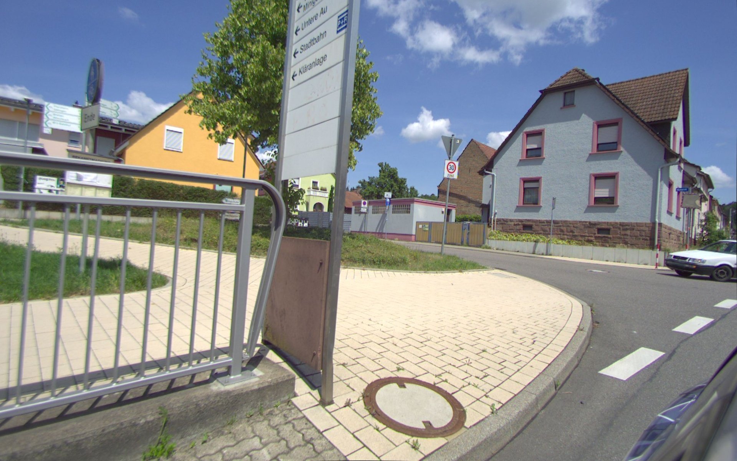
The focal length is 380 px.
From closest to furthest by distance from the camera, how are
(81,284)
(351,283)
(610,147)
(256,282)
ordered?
(81,284) < (256,282) < (351,283) < (610,147)

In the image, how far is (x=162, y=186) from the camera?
68.3ft

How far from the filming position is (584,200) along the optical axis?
21.2m

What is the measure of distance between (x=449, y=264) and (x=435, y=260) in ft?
1.45

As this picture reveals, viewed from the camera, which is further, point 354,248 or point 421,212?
point 421,212

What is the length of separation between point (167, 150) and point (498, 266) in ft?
75.1

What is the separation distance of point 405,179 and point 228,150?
31339 millimetres

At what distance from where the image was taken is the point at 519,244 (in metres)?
22.9

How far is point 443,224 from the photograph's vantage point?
90.4ft

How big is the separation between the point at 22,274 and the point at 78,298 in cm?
88

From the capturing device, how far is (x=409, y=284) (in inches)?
293

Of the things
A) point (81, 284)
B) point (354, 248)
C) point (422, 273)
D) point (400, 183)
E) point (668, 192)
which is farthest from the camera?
point (400, 183)

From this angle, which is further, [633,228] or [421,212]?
[421,212]

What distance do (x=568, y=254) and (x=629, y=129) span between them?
6.92 meters

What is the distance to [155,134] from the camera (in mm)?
25290

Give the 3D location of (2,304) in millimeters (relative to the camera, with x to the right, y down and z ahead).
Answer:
(-4063, 848, 4285)

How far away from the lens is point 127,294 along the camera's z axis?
5.13 m

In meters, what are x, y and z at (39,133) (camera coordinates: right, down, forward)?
(-20.39, -5.59, 23.97)

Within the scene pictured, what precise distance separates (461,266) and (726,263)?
9.28m

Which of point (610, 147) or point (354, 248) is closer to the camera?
point (354, 248)

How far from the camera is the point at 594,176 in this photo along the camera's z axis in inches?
824

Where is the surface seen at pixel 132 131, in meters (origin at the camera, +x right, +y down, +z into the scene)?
(-16.52, -6.53, 27.23)

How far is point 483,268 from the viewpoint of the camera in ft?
37.2
